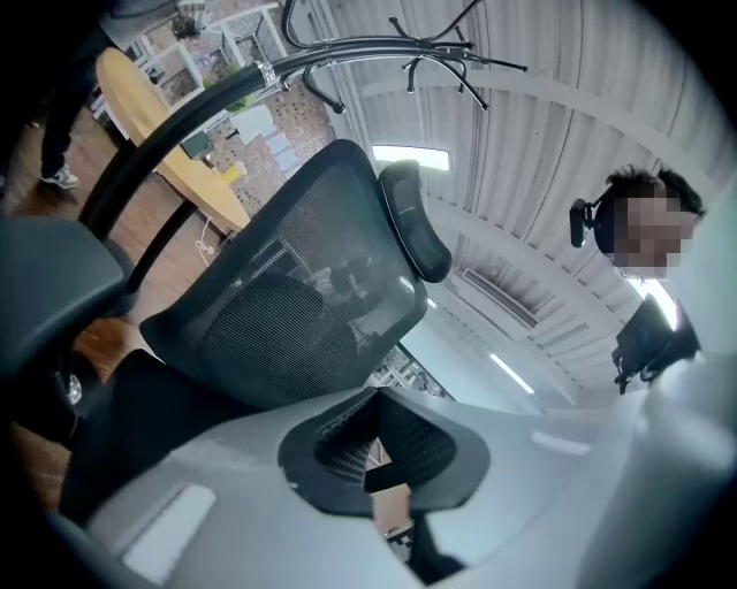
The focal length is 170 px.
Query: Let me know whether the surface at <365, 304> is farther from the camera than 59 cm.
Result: no
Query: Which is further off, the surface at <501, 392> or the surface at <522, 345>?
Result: surface at <501, 392>
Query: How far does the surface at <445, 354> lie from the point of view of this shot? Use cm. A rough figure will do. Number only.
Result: 393
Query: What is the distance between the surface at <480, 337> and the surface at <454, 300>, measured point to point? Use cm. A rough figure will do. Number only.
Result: 114
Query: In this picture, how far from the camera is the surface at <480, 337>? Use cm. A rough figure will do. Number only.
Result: 355
